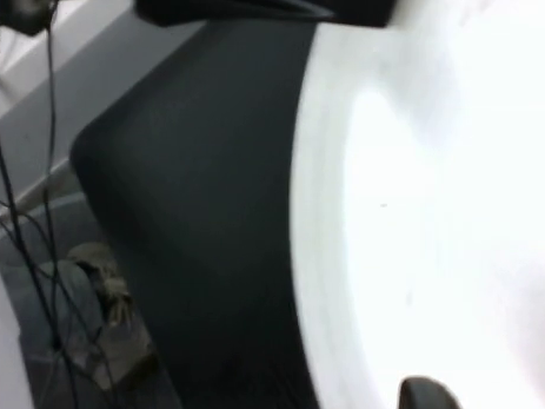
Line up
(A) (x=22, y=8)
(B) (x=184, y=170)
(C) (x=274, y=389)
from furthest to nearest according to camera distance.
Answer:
(B) (x=184, y=170) → (C) (x=274, y=389) → (A) (x=22, y=8)

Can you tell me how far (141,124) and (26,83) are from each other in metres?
0.177

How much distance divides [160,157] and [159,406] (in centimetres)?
101.3

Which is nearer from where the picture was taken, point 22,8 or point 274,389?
point 22,8

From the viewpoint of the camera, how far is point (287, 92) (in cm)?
56.4

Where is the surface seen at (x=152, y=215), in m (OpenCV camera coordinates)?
(-0.096, 0.008, 0.570)

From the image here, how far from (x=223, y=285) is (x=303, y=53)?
201 mm

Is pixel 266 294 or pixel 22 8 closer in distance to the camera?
pixel 22 8

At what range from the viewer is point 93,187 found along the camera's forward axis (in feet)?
2.028

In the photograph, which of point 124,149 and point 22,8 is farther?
point 124,149

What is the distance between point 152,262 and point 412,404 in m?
0.458

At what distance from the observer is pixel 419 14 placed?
19.5 cm

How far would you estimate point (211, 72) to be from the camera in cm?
61.9

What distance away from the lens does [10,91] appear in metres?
0.728

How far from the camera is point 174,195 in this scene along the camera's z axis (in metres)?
0.569

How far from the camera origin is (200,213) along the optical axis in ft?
1.796

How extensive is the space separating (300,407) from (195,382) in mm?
84

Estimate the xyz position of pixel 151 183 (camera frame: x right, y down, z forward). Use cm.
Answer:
(-10.0, -1.8, 58.8)

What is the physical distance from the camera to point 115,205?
23.41 inches

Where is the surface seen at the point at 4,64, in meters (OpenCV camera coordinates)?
(-0.270, -0.141, 0.719)

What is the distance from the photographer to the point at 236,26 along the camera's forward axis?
2.087ft

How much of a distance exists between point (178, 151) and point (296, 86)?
0.365 feet

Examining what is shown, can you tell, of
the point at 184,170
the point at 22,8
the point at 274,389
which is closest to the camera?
the point at 22,8
